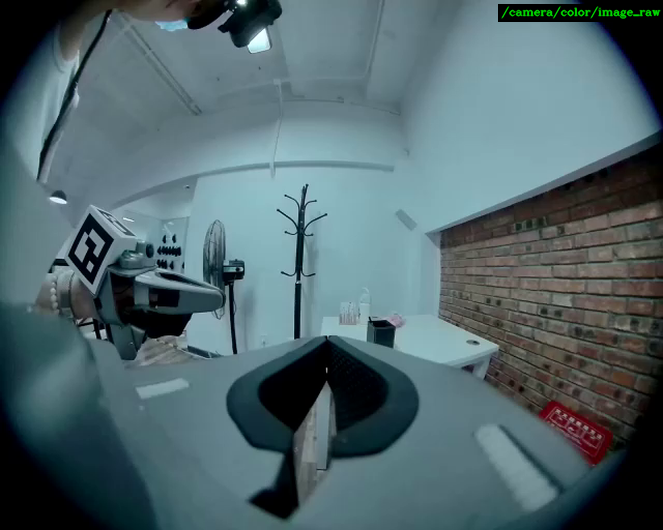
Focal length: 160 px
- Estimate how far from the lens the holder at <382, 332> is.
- 0.54 m.
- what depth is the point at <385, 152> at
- 1.35 m.
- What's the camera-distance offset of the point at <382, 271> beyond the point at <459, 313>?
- 0.43 m.
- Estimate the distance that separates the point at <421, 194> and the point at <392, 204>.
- 0.28 m.
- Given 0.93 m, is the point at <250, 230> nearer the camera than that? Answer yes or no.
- No.
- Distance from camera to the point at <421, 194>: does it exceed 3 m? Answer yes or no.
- No.
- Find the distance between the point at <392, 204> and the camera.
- 1.38 m.
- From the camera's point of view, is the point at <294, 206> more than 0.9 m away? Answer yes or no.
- Yes.
